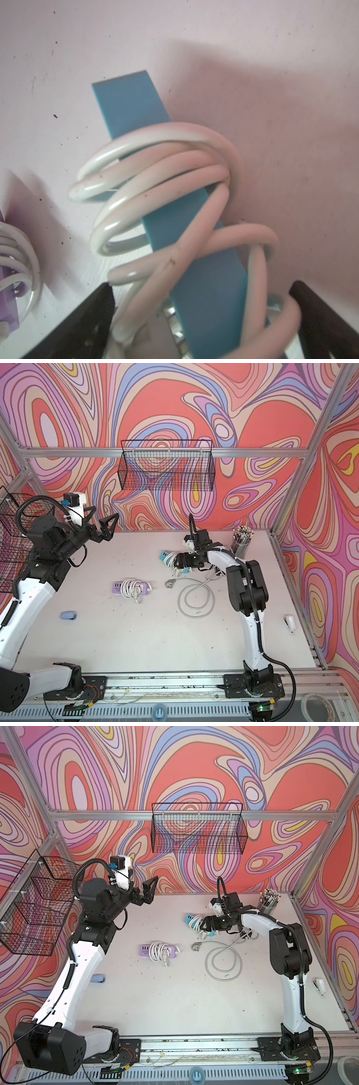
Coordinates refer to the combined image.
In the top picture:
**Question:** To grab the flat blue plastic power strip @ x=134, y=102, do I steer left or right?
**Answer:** Left for the flat blue plastic power strip @ x=134, y=102.

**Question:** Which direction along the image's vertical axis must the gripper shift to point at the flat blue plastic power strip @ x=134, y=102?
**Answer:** Looks like up.

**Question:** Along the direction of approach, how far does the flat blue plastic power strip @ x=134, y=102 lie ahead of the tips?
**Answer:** About 1.8 inches.

